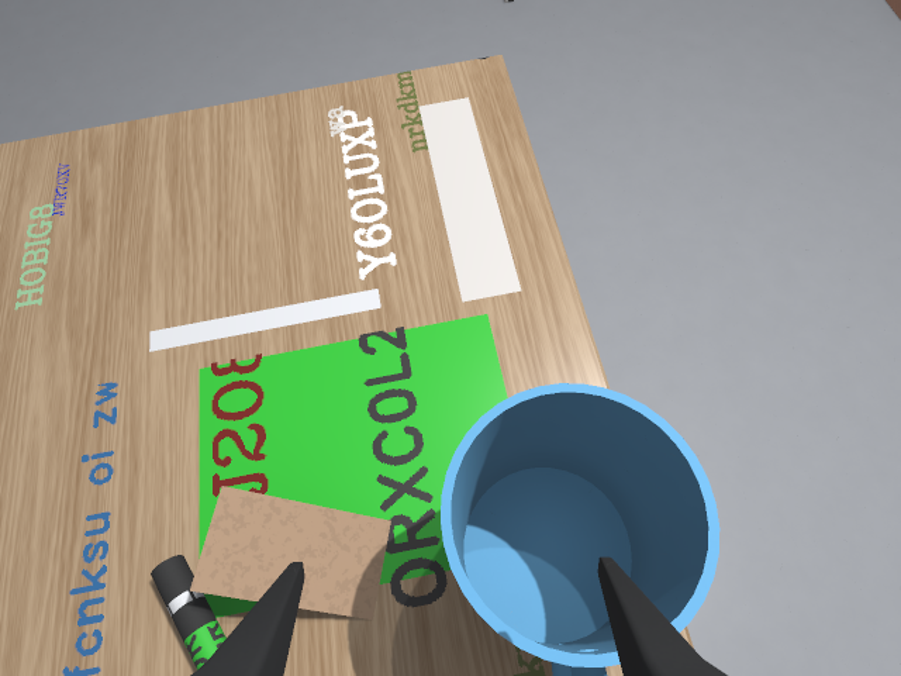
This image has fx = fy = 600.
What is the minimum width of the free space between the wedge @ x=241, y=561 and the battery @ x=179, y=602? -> 4 millimeters.
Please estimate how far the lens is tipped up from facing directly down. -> 26°.
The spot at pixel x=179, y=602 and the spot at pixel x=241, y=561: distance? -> 33 millimeters.
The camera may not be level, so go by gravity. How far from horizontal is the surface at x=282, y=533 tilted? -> 25°.
